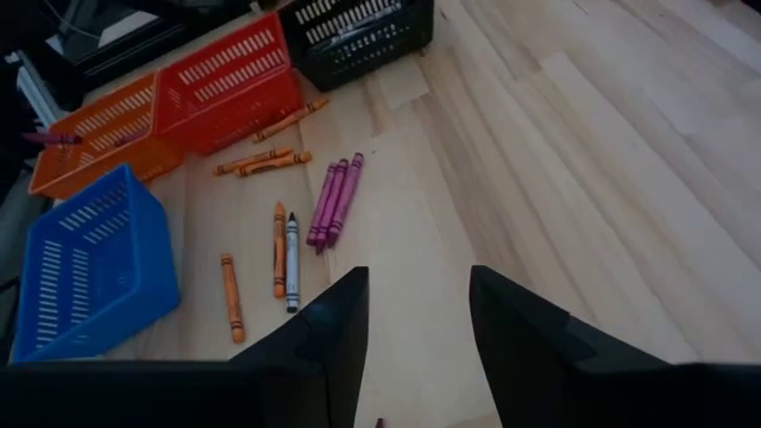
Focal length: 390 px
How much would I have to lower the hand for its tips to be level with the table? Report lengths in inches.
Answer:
I'd estimate 6.1 inches.
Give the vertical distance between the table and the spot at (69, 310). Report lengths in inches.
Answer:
It's 0.8 inches up.
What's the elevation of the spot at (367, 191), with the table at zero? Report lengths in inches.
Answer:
Its height is 0.0 inches.
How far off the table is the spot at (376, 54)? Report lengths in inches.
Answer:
Its height is 0.8 inches.
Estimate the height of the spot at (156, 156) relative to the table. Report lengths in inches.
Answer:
Its height is 1.1 inches.
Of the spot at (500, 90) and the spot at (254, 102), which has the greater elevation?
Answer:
The spot at (254, 102) is higher.
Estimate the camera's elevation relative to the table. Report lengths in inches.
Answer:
The camera is at 10.2 inches.
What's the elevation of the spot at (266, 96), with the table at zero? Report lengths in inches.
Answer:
It's 1.5 inches up.
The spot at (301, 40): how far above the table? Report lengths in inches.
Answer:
Its height is 0.7 inches.
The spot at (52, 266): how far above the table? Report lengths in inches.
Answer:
It's 1.4 inches up.
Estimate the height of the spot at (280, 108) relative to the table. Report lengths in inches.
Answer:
It's 0.6 inches up.
